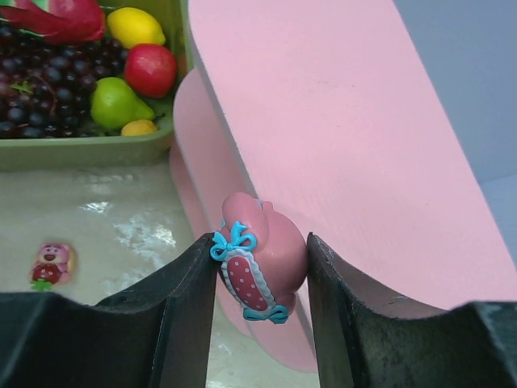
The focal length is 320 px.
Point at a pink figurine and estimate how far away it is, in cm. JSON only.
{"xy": [259, 248], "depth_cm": 12.6}
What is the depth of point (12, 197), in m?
0.455
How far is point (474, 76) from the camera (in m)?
0.527
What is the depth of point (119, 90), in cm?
44.9
